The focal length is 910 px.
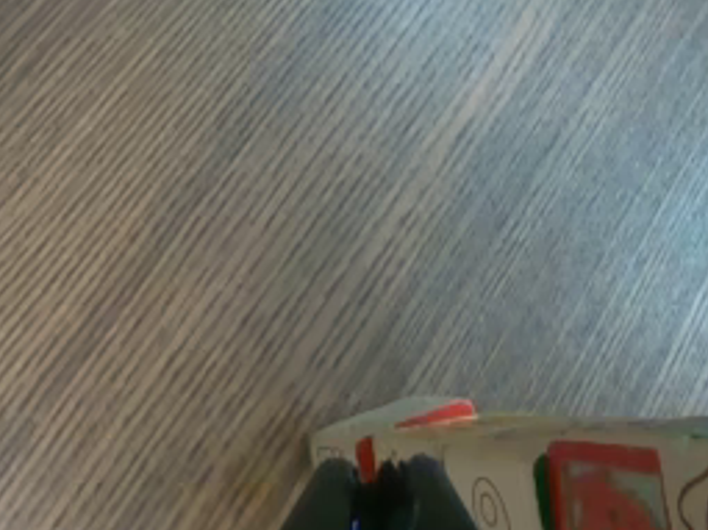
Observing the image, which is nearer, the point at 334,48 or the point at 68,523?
the point at 68,523

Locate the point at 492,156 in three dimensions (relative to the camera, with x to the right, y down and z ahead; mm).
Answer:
(39, -30, 250)

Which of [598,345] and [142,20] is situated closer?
[142,20]

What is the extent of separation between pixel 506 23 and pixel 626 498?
0.560 feet

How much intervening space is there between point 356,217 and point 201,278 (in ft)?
0.142

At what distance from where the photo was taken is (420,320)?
236 mm

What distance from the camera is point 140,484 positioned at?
0.207 m

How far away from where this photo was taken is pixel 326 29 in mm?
237

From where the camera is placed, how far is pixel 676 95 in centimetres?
27.7

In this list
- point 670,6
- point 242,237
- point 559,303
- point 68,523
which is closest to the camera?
point 68,523

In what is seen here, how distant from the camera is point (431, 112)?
0.804 feet

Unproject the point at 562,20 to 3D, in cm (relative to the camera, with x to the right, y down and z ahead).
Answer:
(6.3, -7.4, 26.5)

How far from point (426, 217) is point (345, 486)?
0.159m

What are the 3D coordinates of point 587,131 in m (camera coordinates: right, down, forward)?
(0.069, -0.040, 0.263)

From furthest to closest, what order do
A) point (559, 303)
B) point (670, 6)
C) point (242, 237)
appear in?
point (670, 6)
point (559, 303)
point (242, 237)

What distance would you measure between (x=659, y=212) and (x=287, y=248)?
4.64 inches

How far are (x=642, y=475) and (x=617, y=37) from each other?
0.189 m

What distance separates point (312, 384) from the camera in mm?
224

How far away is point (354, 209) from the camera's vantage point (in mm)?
233

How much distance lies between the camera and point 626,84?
0.270 metres

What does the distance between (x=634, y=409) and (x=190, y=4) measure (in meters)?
0.164

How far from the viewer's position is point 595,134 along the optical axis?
0.867ft
